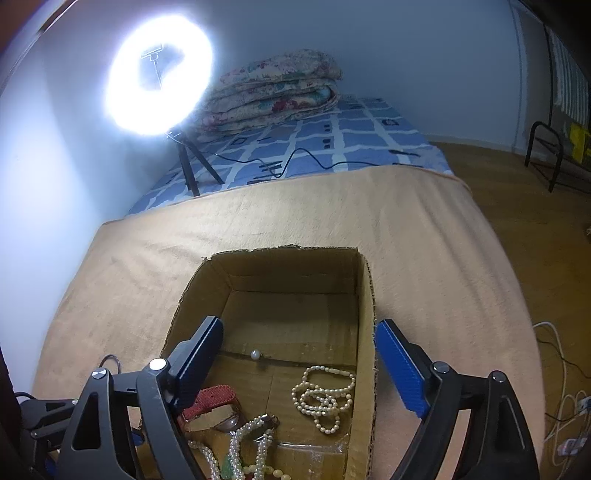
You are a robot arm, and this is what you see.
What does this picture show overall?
A two-fingered gripper reaches toward an open box of jewelry on a cloth-covered surface, with bedding and a lit lamp behind it.
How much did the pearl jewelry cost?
I can't tell its price from the photo.
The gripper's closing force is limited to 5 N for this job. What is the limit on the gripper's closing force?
The closing force is limited to 5 N.
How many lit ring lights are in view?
There is one lit ring light.
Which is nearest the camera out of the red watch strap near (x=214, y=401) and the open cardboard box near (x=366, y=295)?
red watch strap
